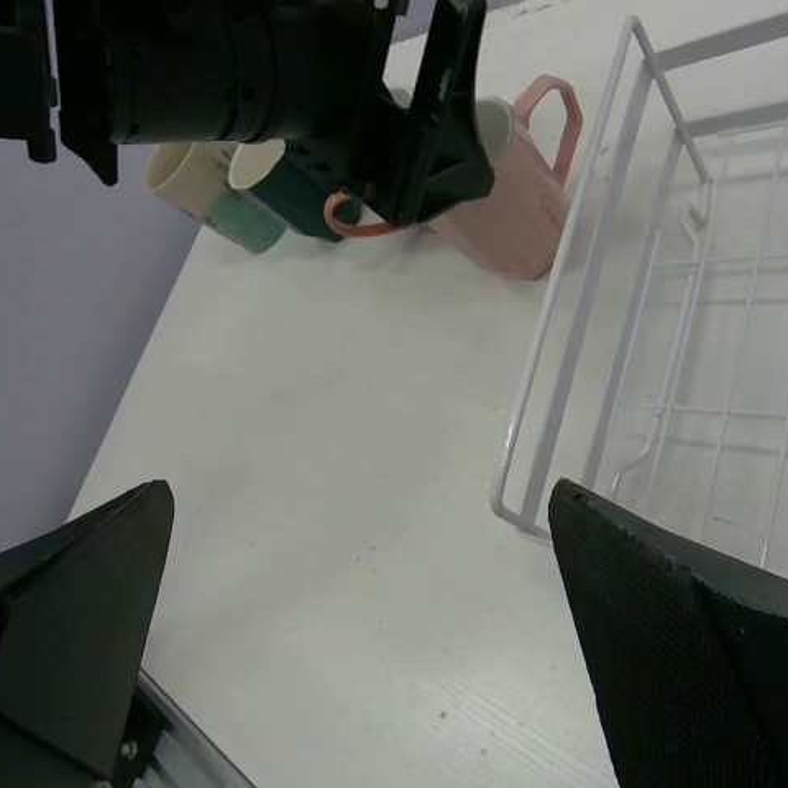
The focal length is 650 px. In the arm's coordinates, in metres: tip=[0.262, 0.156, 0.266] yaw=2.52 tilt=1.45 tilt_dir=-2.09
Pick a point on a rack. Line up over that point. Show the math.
Rack: pixel (728, 411)
Spot straight below the gripper: (692, 641)
Offset right in the image ≈ 0.048 m
Offset up in the image ≈ 0.110 m
Image right, in the arm's axes = (cos(yaw), sin(yaw)) = (cos(2.52), sin(2.52)) = (-0.813, 0.582)
Image up, in the arm's axes = (-sin(yaw), cos(yaw)) = (-0.582, -0.813)
Move = offset right × image right + offset up × image up = 0.048 × (-0.813, 0.582) + 0.110 × (-0.582, -0.813) = (-0.103, -0.061) m
Goal = tip + move = (0.262, 0.156) + (-0.103, -0.061) = (0.159, 0.095) m
Length of the move = √((-0.103)² + (-0.061)²) = 0.120 m
Lined up to begin with (within 0.02 m)? 0.120 ≥ 0.02, so no
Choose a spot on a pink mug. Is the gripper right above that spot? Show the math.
Pink mug: pixel (508, 230)
Spot straight below the gripper: (692, 641)
Offset right in the image ≈ -0.030 m
Offset up in the image ≈ 0.242 m
Image right, in the arm's axes = (cos(yaw), sin(yaw)) = (cos(2.52), sin(2.52)) = (-0.813, 0.582)
Image up, in the arm's axes = (-sin(yaw), cos(yaw)) = (-0.582, -0.813)
Move = offset right × image right + offset up × image up = -0.030 × (-0.813, 0.582) + 0.242 × (-0.582, -0.813) = (-0.116, -0.214) m
Goal = tip + move = (0.262, 0.156) + (-0.116, -0.214) = (0.146, -0.058) m
Length of the move = √((-0.116)² + (-0.214)²) = 0.243 m
Lined up (within 0.02 m)? 0.243 ≥ 0.02, so no
